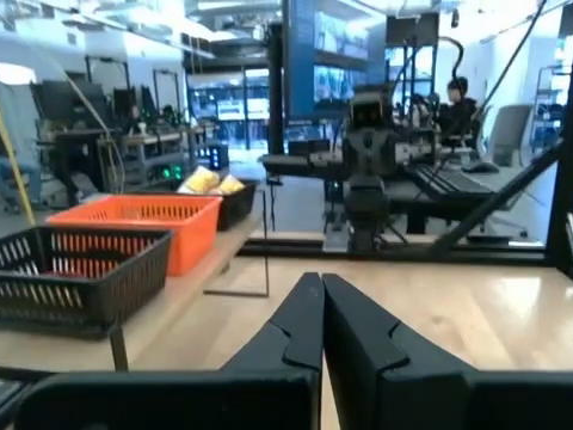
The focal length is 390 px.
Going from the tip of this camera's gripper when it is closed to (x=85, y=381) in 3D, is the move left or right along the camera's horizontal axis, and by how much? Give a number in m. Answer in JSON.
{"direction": "left", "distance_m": 0.027}

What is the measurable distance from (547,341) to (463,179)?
641mm

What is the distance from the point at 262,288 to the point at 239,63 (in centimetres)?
412.0

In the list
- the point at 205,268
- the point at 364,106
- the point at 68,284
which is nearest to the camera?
the point at 68,284

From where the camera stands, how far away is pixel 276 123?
1272 mm

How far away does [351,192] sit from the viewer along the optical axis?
2.544 ft

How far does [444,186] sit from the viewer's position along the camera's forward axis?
986mm

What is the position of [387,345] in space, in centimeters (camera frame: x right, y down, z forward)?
(1.7, 2.2, 6.5)

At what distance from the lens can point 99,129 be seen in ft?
12.576

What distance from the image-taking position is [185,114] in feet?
14.587

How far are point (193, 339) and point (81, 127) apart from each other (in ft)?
13.076

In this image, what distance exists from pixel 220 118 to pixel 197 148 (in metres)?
0.432

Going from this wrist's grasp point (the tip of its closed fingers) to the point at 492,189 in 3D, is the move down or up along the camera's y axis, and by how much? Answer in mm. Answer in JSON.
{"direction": "up", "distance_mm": 86}

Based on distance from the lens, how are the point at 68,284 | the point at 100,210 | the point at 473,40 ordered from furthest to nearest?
1. the point at 473,40
2. the point at 100,210
3. the point at 68,284

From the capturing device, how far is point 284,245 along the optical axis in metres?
0.850

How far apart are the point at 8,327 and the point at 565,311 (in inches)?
27.57

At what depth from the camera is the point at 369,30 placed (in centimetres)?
151.0

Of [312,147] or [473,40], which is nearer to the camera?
[312,147]

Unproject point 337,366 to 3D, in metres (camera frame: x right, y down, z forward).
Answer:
(0.011, 0.033, 0.085)

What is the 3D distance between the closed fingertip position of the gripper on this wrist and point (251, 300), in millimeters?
551

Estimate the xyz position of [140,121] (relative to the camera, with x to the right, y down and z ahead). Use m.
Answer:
(-1.605, -1.026, 4.211)

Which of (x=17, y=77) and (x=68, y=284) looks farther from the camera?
(x=17, y=77)

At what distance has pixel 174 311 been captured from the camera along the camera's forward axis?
316 mm

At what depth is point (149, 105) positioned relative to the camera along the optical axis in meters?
4.298

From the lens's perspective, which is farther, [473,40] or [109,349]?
[473,40]

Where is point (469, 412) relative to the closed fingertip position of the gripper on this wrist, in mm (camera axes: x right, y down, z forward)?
(9, -1, -73)

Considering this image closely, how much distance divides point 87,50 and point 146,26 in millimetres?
702
